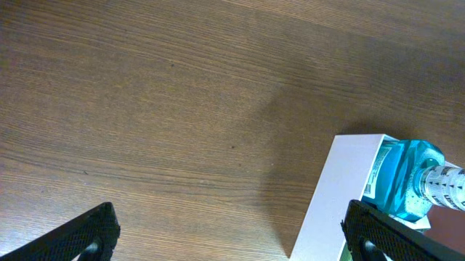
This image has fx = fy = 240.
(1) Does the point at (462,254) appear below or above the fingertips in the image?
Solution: below
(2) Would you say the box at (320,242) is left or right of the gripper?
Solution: right
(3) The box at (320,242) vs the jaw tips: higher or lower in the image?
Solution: lower
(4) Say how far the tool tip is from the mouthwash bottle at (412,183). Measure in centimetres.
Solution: 19.5
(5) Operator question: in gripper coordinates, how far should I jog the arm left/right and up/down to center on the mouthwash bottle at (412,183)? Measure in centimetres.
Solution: 15.9 to the right, then 6.1 down
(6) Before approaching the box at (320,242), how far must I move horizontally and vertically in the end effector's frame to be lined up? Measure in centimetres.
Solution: 10.7 to the right, then 17.5 down
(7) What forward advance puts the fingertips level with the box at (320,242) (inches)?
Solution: 4.9
